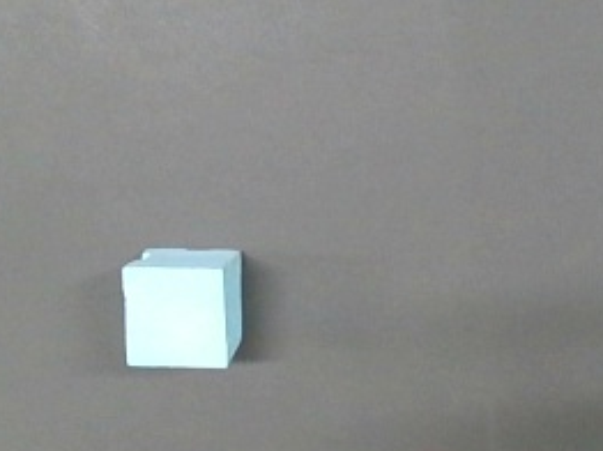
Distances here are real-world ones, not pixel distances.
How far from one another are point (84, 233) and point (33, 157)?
5.4 cm

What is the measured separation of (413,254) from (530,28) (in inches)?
5.98

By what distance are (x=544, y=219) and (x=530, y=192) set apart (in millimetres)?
20

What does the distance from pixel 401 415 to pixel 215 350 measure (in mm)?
142

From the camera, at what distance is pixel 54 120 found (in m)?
0.570

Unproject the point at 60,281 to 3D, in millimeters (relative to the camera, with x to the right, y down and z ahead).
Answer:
(-152, 38, 583)

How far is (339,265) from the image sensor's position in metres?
0.567

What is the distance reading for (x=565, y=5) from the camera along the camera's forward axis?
53.4 centimetres

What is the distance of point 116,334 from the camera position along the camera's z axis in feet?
1.920

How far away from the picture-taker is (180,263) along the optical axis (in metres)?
0.531

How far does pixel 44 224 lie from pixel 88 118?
0.072m

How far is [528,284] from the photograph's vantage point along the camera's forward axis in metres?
0.558

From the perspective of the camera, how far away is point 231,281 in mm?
534

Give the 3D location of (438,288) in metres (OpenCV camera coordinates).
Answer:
(0.088, 0.041, 0.563)

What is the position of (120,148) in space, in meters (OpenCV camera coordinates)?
(-0.109, -0.045, 0.569)

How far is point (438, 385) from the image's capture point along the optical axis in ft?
1.875

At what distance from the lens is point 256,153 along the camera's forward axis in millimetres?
562

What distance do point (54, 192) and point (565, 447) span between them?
36.8 cm
